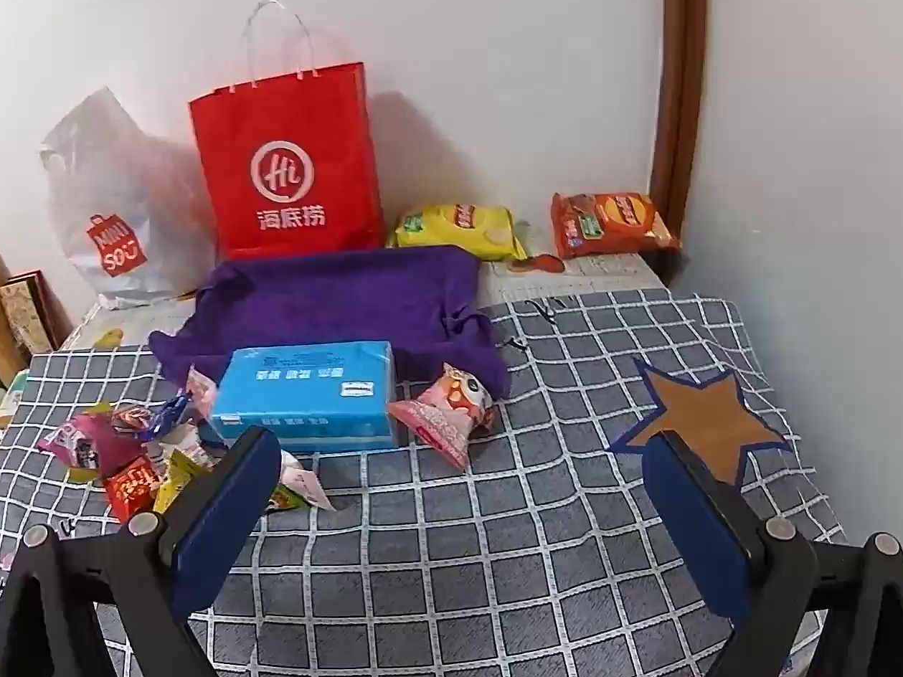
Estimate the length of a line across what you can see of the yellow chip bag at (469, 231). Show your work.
Real span ≈ 16.4 cm
Endpoints: (397, 226), (515, 235)
Apparent span = sqrt((515 - 397)^2 + (235 - 226)^2) = 118 px
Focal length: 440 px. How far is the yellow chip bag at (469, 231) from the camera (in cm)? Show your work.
Depth = focal length * real span / apparent span = 440 * 16.4 / 118 = 61.2 cm
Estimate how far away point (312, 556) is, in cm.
27.1
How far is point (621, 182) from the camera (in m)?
0.70
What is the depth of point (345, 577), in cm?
26.0
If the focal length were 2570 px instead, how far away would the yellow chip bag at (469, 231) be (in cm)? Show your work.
Depth = focal length * real span / apparent span = 2570 * 16.4 / 118 = 357.2 cm
